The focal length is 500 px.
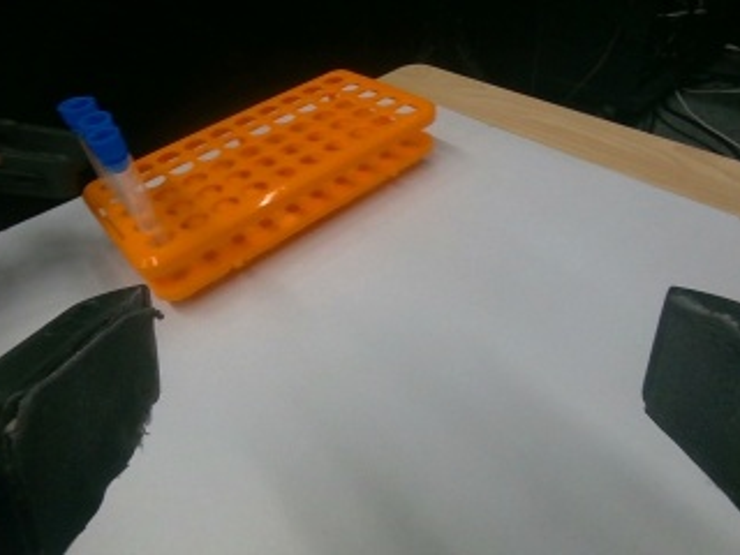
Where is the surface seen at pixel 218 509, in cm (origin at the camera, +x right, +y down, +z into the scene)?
(-6.9, 10.5, 22.4)

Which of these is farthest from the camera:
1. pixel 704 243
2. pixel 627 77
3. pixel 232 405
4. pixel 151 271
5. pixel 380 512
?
pixel 627 77

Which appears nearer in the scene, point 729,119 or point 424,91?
point 424,91

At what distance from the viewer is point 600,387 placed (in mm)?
249

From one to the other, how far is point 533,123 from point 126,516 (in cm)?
44.2

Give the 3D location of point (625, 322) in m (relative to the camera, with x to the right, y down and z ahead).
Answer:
(0.137, 0.024, 0.275)

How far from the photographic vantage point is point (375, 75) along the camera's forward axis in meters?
1.49

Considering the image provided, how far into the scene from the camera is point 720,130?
1.50 meters

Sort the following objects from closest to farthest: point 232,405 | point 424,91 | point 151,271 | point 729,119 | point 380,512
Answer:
1. point 380,512
2. point 232,405
3. point 151,271
4. point 424,91
5. point 729,119

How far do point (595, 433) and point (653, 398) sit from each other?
0.16 m

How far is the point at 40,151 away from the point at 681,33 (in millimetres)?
1758

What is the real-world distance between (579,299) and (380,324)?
0.374 ft

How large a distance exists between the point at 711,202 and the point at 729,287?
0.369ft

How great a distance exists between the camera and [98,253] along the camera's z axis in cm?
37.3

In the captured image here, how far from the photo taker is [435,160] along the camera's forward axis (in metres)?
0.41

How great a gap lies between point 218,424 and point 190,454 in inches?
0.76

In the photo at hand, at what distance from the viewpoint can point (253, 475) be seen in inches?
9.23

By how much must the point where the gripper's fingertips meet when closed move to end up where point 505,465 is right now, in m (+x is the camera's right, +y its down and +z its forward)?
(0.056, 0.077, 0.113)

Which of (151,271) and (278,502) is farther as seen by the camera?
(151,271)

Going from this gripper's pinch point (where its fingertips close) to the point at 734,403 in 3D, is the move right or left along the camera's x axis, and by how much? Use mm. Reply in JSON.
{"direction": "right", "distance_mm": 48}

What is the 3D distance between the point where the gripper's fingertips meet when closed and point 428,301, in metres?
0.19

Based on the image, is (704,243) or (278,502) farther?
(704,243)

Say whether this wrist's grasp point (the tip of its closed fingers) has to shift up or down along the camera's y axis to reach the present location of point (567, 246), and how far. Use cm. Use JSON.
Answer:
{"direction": "up", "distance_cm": 2.6}

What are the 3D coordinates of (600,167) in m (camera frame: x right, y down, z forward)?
(0.170, -0.081, 0.378)

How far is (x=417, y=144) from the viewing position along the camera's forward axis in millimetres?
392

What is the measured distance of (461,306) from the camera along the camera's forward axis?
0.30 m

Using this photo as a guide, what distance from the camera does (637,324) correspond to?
27.3 centimetres
